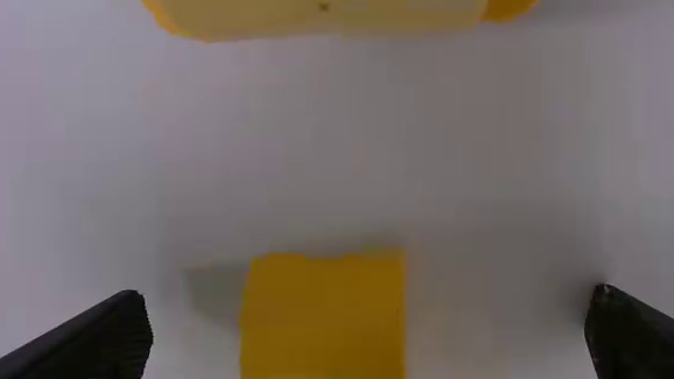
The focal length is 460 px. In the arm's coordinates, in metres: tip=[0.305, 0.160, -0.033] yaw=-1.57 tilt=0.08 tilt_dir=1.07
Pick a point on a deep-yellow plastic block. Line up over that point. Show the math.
Deep-yellow plastic block: at (323, 334)
Where the gripper would land: (366, 314)
Gap right in the image: about -0.007 m
Gap up in the image: about 0.007 m, after correcting for the viewing angle (in raw pixels, the point is below the landing spot)
Image right, in the arm's axes = (cos(yaw), sin(yaw)) = (cos(-1.57), sin(-1.57)) = (0.001, -1.000)
Image up, in the arm's axes = (-sin(yaw), cos(yaw)) = (1.000, 0.001)
Move = gap right * image right + gap up * image up = -0.007 * (0.001, -1.000) + 0.007 * (1.000, 0.001) = (0.007, 0.007) m
Goal = tip + move = (0.305, 0.160) + (0.007, 0.007) = (0.312, 0.167) m
Distance to move = sqrt(0.007^2 + 0.007^2) = 0.010 m
Lined up already (within 0.02 m)? 0.010 < 0.02, so yes
